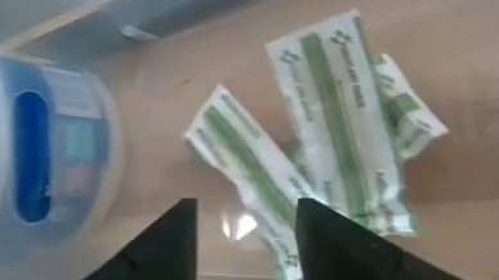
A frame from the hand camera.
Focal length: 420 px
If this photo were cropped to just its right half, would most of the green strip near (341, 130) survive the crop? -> yes
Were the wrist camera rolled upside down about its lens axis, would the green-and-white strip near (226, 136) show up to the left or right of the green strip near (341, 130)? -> right
